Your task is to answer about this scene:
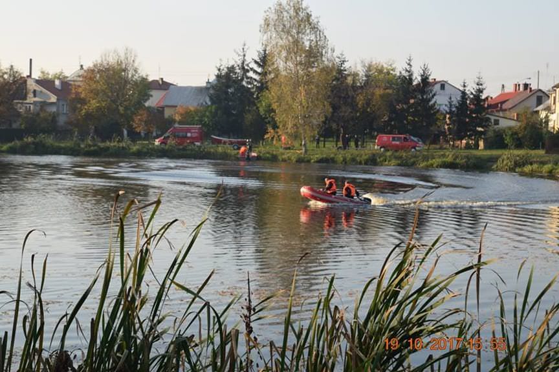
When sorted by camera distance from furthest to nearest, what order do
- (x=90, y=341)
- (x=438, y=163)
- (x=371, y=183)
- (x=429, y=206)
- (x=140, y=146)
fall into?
(x=140, y=146), (x=438, y=163), (x=371, y=183), (x=429, y=206), (x=90, y=341)

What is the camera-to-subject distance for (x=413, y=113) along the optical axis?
260 ft

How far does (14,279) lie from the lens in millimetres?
15305

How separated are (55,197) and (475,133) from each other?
5264 centimetres

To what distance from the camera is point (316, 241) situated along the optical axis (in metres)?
22.2

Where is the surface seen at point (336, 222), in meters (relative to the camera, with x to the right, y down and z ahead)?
(1.79, 1.14, 27.23)

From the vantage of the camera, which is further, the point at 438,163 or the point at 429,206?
the point at 438,163

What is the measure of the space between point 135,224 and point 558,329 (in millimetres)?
19043

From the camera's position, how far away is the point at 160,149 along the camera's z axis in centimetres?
7500

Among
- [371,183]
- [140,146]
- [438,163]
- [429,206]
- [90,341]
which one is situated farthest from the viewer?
[140,146]

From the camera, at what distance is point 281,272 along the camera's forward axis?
55.6 ft

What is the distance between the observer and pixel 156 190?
3884cm

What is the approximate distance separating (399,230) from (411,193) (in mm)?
14561

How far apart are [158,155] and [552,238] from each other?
5380cm

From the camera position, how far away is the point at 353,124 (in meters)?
78.5

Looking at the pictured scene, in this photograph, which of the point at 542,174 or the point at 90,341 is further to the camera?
the point at 542,174

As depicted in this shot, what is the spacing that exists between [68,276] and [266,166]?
45.5 metres

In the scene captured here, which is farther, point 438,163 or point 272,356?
point 438,163

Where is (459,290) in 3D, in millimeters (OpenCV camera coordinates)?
(3013, 1754, 14609)

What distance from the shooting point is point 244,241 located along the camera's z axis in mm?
21797

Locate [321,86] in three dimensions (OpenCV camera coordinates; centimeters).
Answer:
(334, -799, 6962)

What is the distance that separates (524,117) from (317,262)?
63.8 meters

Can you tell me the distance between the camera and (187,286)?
15.0 metres
